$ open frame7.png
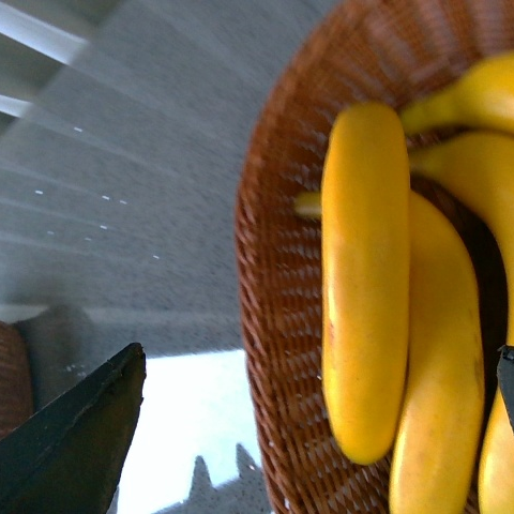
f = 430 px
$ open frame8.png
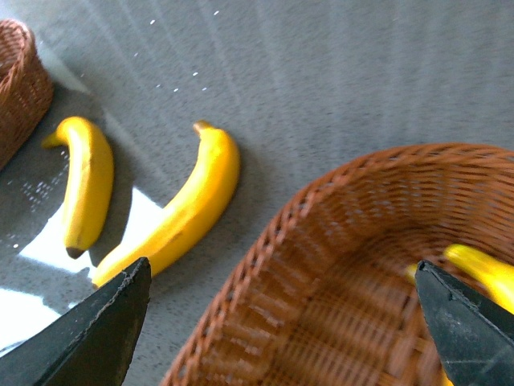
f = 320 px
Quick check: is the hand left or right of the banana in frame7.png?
left
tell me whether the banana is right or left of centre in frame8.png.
left
